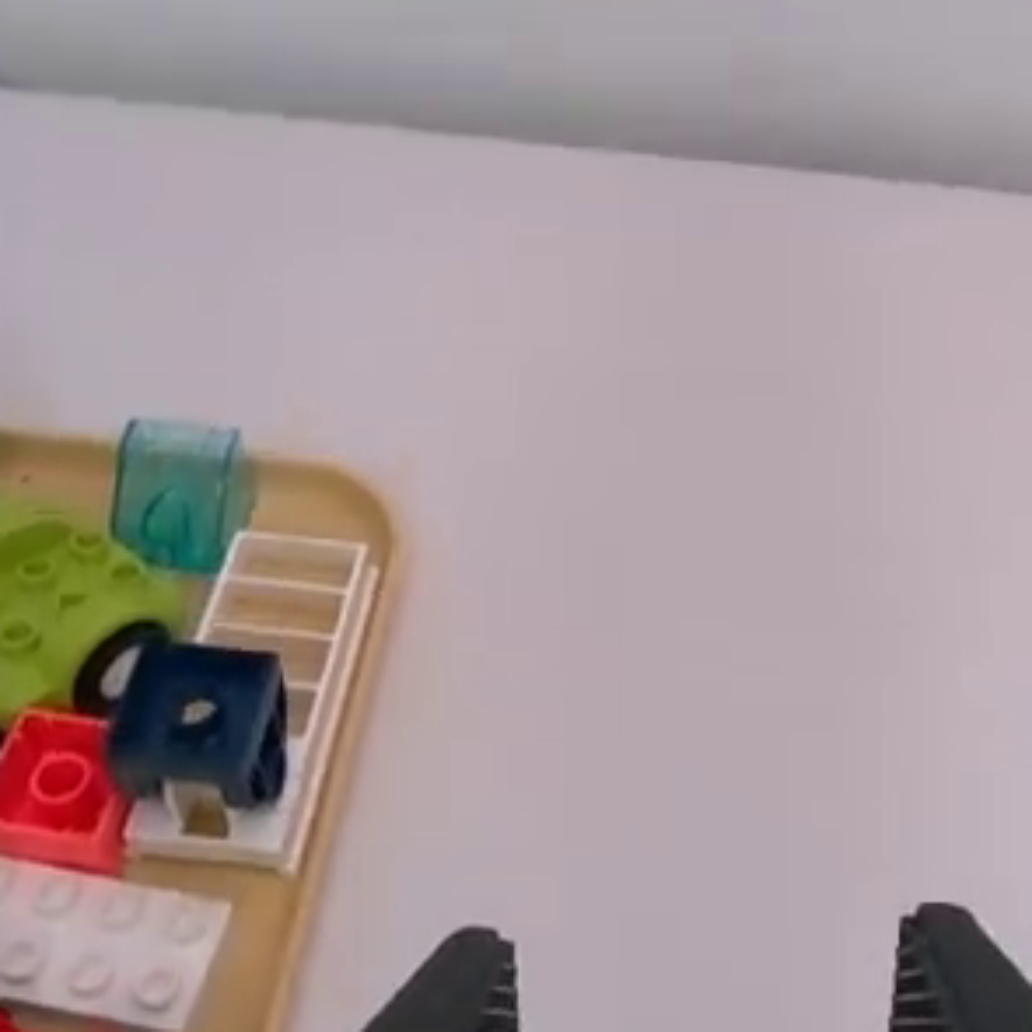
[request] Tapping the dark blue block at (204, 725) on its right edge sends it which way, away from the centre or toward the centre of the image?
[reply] away from the centre
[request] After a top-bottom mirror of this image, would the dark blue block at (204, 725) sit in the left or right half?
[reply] left
